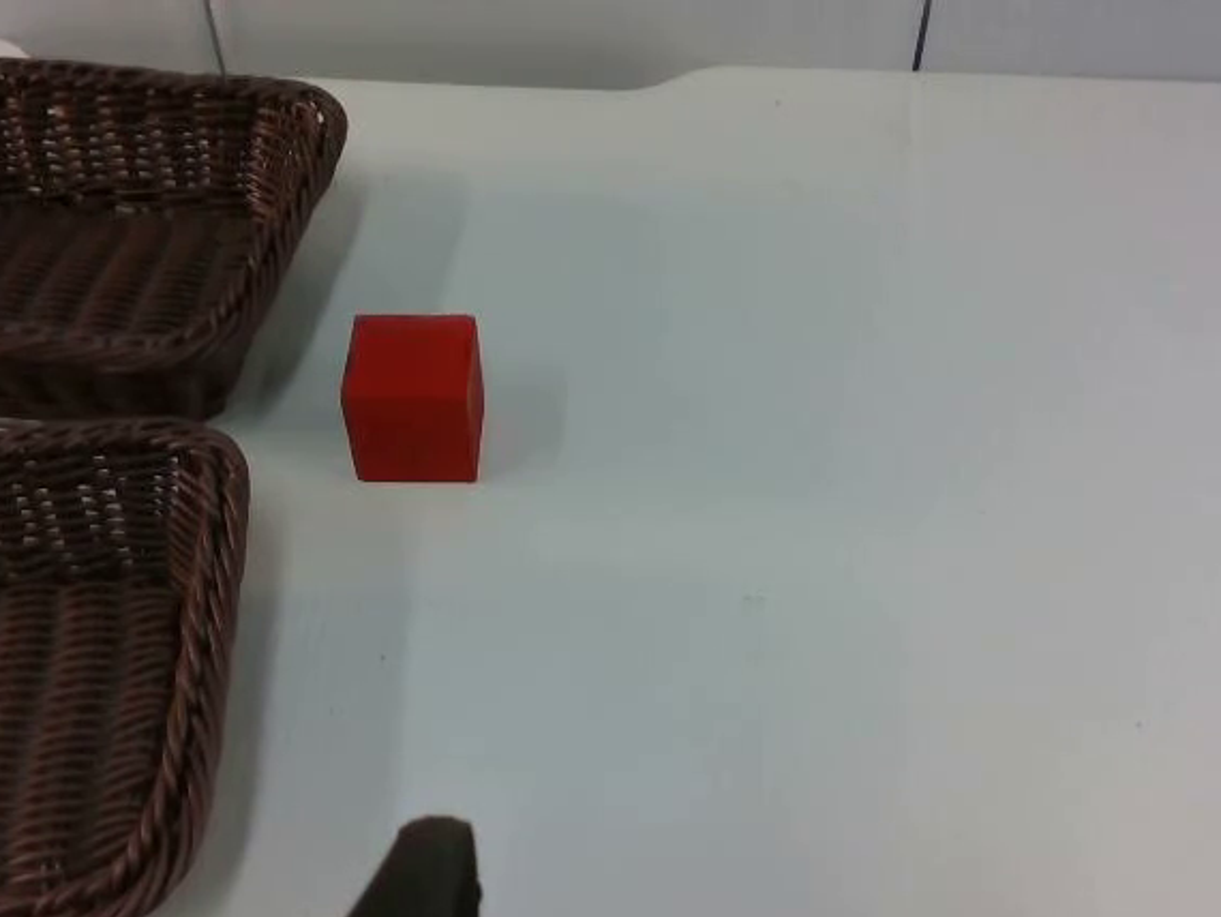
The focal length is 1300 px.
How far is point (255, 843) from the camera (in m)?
0.43
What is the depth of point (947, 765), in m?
0.44
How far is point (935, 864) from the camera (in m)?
0.41
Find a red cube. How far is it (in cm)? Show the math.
Location: (414, 376)
Edges: (412, 316), (412, 480)
Apparent size = 480 - 316 = 164 px
Actual size ~ 6.6 cm
Depth = focal length * actual size / apparent size = 1300 * 6.6 / 164 = 52.3 cm
